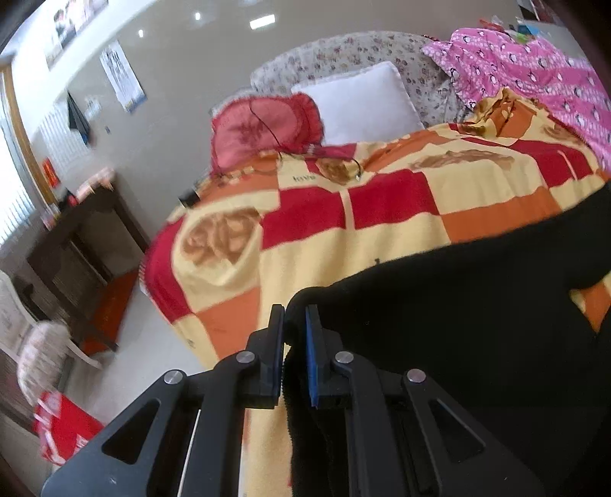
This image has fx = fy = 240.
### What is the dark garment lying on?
A patterned blanket on the bed

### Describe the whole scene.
A bedroom is seen at a tilt, with a bed covered in a red, orange and cream checked blanket and several pillows at its far end. A black garment lies at the near side of the bed, close to a black gripper. On the left are a dark wooden table, a white chair and a bright window.

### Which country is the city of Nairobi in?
Nairobi is in Kenya.

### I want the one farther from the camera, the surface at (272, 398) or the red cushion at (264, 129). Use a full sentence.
Comparing the red cushion at (264, 129) and the surface at (272, 398), the more distant object is the red cushion at (264, 129).

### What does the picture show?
A black gripper reaches toward a piece of black clothing on a bed with a colourful checked blanket.

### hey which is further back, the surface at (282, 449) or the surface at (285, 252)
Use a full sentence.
As for the surface at (282, 449) and the surface at (285, 252), the farther away is the surface at (285, 252).

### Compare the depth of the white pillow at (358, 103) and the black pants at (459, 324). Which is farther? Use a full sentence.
Given the white pillow at (358, 103) and the black pants at (459, 324), the farther one from the lens is the white pillow.

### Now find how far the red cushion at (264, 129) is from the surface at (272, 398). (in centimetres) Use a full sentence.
distance from the surface at (272, 398) to the red cushion at (264, 129) is roughly 78.3 centimeters

